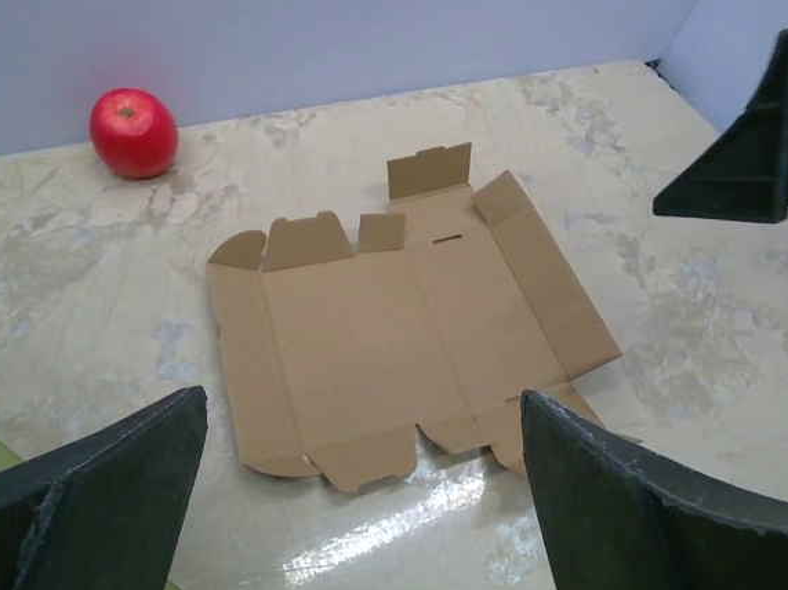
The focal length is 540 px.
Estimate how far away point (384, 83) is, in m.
0.644
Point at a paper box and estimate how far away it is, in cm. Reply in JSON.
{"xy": [460, 308], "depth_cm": 49.9}
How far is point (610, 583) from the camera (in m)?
0.089
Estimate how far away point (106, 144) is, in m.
0.475
